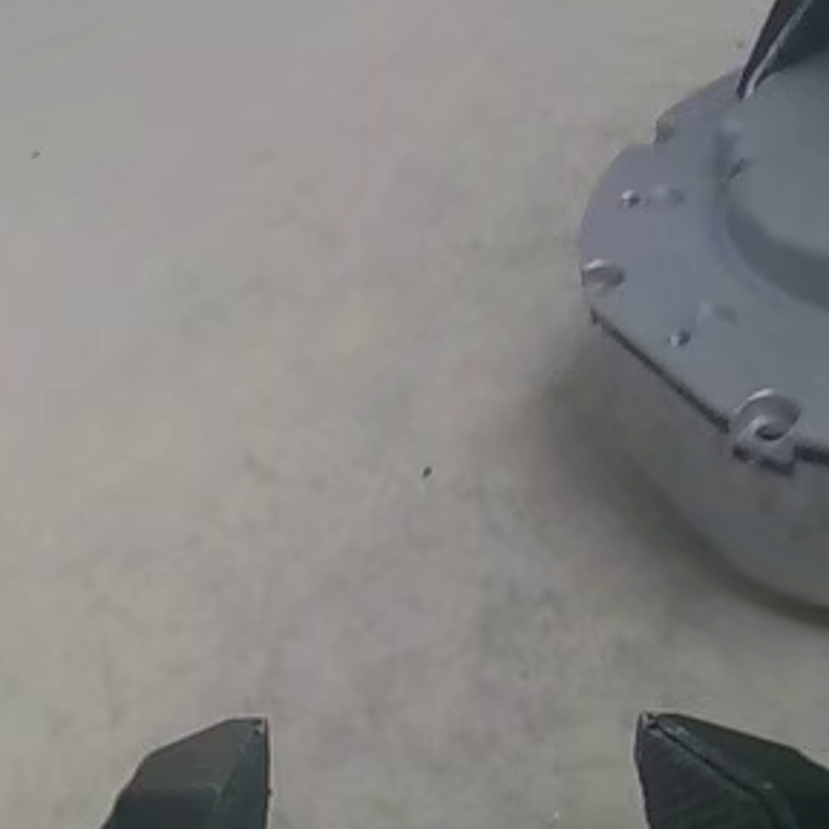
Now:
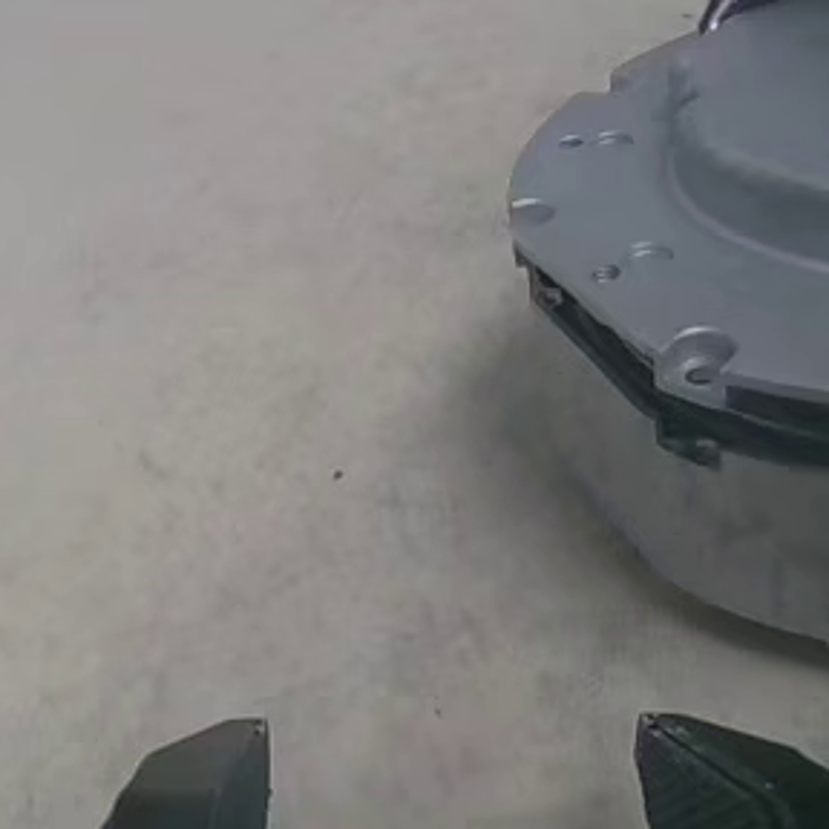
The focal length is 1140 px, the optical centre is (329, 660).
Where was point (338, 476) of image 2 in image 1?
[427, 472]
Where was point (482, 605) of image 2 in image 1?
[561, 582]
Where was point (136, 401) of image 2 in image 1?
[240, 410]
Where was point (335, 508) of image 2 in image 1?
[425, 500]
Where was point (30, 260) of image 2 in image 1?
[136, 285]
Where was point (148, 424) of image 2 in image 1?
[252, 430]
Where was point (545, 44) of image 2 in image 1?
[607, 75]
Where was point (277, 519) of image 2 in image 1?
[373, 511]
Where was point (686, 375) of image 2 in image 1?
moved
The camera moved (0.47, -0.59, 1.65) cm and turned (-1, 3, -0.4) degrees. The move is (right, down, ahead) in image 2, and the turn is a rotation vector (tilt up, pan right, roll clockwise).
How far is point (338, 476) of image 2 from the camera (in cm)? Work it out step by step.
In image 1: (427, 472)
Lens distortion: small
Without the rotation = (427, 472) rotated by (1, -3, 0.4) degrees = (369, 453)
Parallax in x = 369 - 338 = 31 px
Pixels from centre = 369 - 329 = 40 px
Depth = (focal length × move right - pixels from centre × move ahead) / parallax = (1140 × 0.47 - 40 × 1.65) / 31 = (535.8 - 66) / 31 = 469.8 / 31 = 15.2 cm
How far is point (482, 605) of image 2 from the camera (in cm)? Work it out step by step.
In image 1: (561, 582)
Lens distortion: small
Without the rotation = (561, 582) rotated by (1, -3, 0.4) degrees = (500, 564)
Parallax in y = 564 - 605 = -41 px
Pixels from centre = 564 - 660 = -96 px
Depth = (focal length × move down - pixels from centre × move ahead) / parallax = (1140 × (-0.59) - (-96) × 1.65) / (-41) = (-672.6 - (-158.4)) / (-41) = -514.2 / (-41) = 12.5 cm
